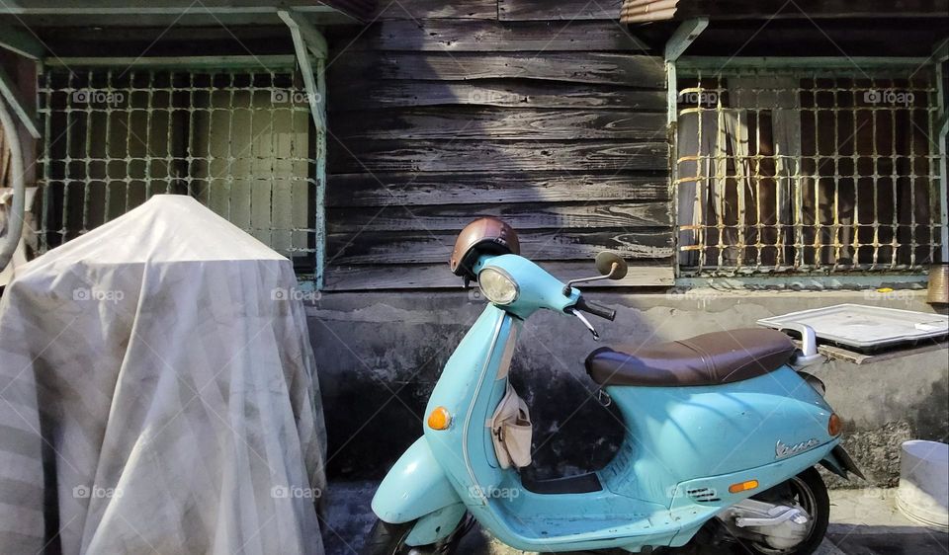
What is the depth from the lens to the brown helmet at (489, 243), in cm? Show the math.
Opposite edges: (450, 269), (515, 232)
Real size across the line of sight ≈ 33.3 cm
Apparent size = √((515 - 450)² + (269 - 232)²) = 75 px
Focal length ≈ 530 px
Distance from the camera = focal length × real size / apparent size = 530 × 33.3 / 75 = 235.3 cm
